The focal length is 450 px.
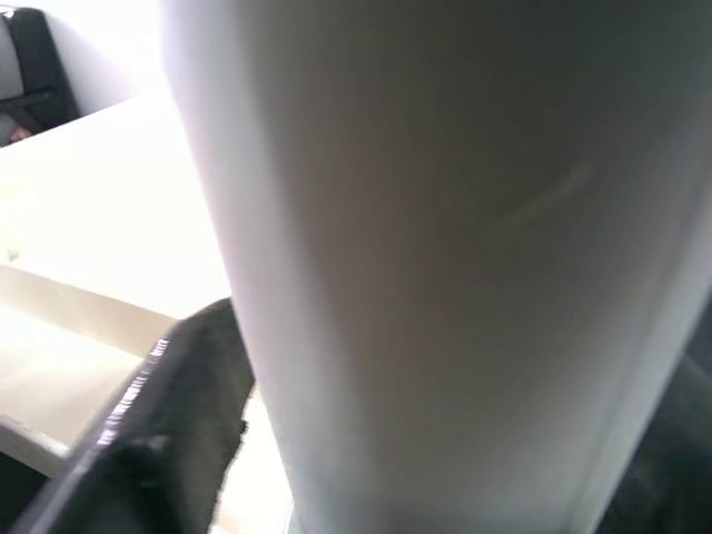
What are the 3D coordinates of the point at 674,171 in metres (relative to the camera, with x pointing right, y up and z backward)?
(0.030, 0.008, -0.042)

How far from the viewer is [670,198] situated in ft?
0.14

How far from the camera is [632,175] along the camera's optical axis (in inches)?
1.62

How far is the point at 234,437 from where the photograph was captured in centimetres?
6.7

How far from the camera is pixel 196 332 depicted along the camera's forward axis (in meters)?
0.07

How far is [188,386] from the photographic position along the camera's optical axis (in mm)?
63

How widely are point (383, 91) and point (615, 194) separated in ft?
0.08

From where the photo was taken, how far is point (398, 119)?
3.9 centimetres

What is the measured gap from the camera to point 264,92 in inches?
1.71

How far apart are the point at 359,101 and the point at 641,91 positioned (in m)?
0.02

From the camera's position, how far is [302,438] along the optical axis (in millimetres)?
63

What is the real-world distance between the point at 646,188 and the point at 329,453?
4.8cm

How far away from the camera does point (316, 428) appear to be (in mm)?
59

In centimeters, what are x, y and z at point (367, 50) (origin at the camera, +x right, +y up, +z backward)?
(0.1, 1.8, -3.8)

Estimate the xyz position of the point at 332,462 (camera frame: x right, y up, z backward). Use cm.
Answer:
(-0.3, -2.7, -6.0)

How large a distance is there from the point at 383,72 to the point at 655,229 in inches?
1.24
